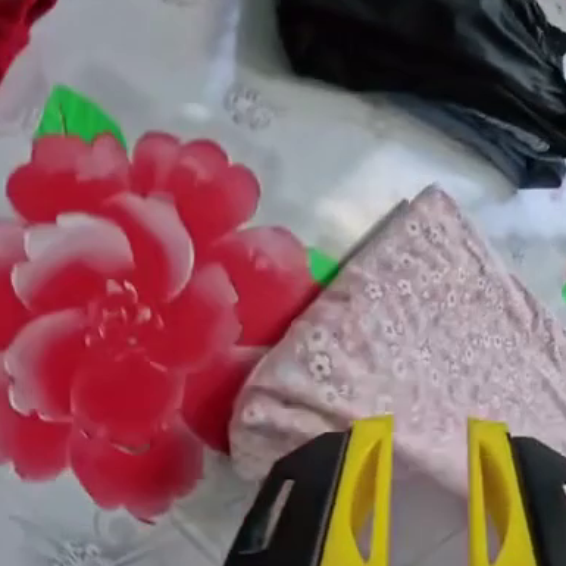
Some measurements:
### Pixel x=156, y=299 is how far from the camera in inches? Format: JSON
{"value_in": 8.2}

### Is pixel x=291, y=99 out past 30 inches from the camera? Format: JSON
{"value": false}

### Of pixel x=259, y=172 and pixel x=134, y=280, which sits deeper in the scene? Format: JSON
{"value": "pixel x=259, y=172"}

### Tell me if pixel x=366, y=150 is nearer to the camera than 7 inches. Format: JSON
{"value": false}

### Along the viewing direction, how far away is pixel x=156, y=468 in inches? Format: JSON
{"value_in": 7.3}

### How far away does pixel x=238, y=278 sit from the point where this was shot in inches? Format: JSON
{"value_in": 9.0}

